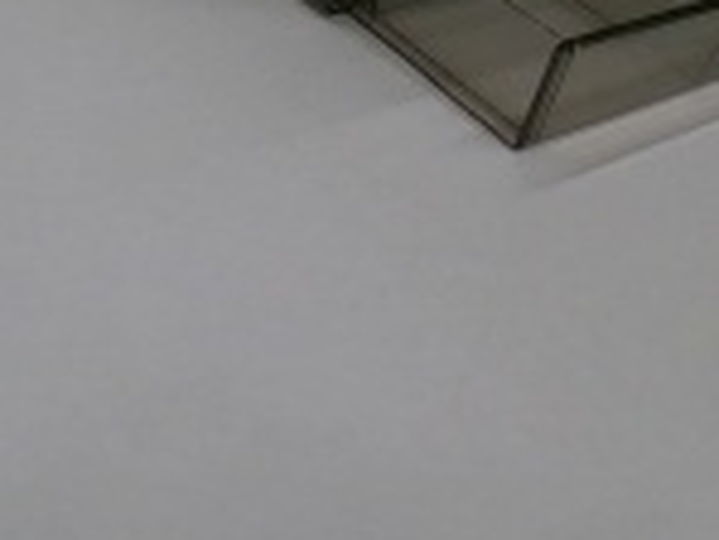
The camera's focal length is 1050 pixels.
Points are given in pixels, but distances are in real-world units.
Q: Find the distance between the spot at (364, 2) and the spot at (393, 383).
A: around 14.7 cm
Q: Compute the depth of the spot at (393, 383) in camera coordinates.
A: around 19.9 cm
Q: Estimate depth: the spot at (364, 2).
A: around 30.9 cm
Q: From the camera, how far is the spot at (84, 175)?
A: around 22.8 cm
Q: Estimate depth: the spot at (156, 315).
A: around 20.0 cm
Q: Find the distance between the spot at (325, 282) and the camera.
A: around 21.8 cm
